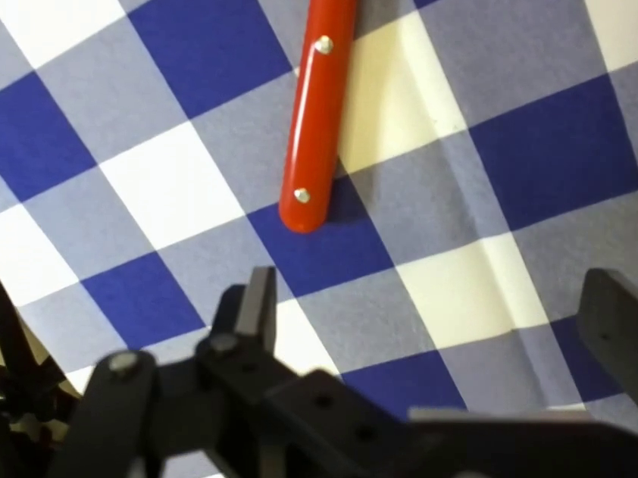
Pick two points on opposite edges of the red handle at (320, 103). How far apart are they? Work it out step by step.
True size ≈ 1.6 cm
Endpoints: (294, 100), (341, 107)
Size in the image = √((341 - 294)² + (107 - 100)²) = 48 px
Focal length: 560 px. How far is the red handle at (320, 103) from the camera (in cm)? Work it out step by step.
Depth = focal length × true size / size in the image = 560 × 1.6 / 48 = 18.7 cm
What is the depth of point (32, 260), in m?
0.251
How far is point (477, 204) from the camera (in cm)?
20.0
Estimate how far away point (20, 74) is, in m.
0.210
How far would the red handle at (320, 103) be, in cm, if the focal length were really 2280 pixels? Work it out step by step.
Depth = focal length × true size / size in the image = 2280 × 1.6 / 48 = 76.0 cm
